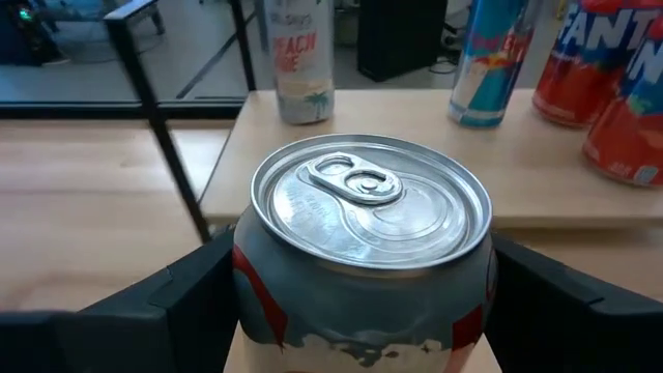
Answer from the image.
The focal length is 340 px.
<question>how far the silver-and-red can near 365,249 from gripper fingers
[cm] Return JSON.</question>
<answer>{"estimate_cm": 4.5}</answer>
